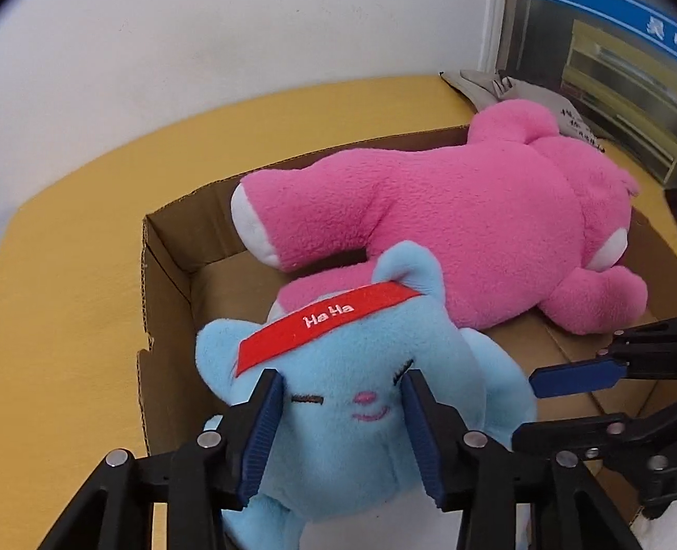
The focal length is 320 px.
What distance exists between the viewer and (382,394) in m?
0.113

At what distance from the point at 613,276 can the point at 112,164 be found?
0.745 meters

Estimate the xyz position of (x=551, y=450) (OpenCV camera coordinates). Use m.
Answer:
(0.087, 0.069, 0.094)

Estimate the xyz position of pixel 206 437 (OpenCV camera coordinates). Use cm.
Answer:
(-3.6, 4.3, 7.3)

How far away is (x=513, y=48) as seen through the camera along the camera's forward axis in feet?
2.194

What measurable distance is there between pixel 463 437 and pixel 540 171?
0.705 feet

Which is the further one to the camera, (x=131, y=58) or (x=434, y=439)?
(x=131, y=58)

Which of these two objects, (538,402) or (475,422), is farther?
(538,402)

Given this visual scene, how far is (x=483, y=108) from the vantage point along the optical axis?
0.485m

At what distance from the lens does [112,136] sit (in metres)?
0.504

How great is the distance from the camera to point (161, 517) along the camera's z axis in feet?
0.495

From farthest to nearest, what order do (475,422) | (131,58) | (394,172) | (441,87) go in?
(441,87) → (131,58) → (394,172) → (475,422)

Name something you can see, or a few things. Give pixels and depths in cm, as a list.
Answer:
- large fuzzy pink plush bear (468, 226): 19.2 cm
- red fabric headband (327, 325): 12.4 cm
- fluffy light-blue plush cat (337, 403): 11.1 cm
- open brown corrugated-cardboard box (165, 299): 20.2 cm
- smooth yellow-ochre tabletop (77, 247): 33.2 cm
- crumpled grey cloth (520, 90): 52.2 cm

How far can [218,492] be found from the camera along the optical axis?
0.060 metres

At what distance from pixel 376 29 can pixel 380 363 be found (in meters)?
0.754

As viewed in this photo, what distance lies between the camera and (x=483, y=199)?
0.193 meters

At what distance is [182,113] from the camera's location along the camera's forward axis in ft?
1.812

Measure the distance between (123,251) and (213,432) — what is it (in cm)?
33.3
